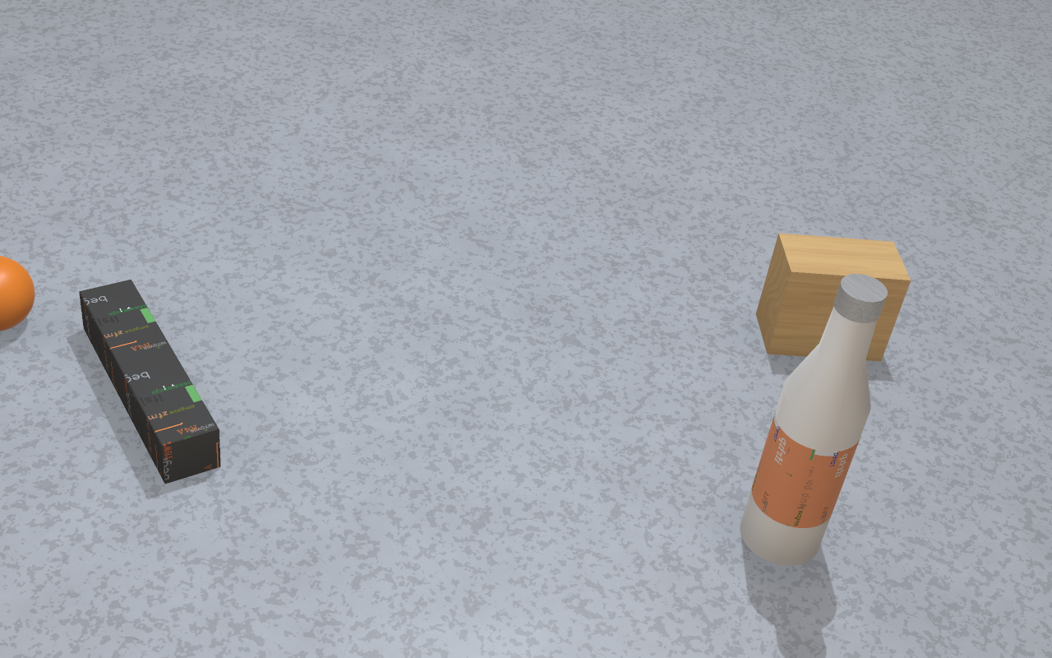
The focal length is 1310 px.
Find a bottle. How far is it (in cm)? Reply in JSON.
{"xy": [814, 432], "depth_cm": 87.4}
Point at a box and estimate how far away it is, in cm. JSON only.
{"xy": [150, 382], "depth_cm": 97.0}
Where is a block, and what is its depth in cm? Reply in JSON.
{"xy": [815, 285], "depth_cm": 110.1}
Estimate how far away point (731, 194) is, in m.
1.35
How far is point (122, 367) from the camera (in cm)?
97.9
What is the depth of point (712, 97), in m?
1.51
